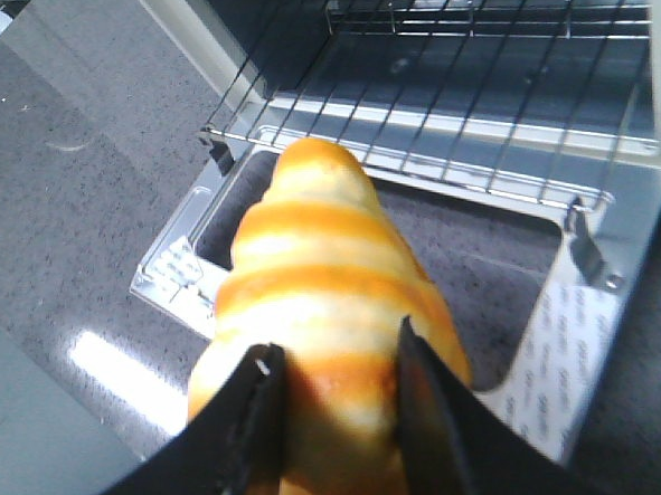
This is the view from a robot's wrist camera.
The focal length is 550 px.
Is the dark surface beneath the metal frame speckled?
Yes, it is speckled.
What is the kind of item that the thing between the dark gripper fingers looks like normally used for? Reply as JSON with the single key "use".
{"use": "eating"}
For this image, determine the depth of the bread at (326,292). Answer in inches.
The bread at (326,292) sits about 4.7 inches away.
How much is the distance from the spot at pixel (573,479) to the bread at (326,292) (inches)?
Around 2.4 inches, point to point.
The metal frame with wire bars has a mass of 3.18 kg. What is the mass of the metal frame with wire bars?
3.18 kg
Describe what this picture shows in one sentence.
A gripper with dark fingertips is at a croissant-shaped item with orange and pale yellow bands, in front of a metal frame with thin wire bars on a dark speckled surface.
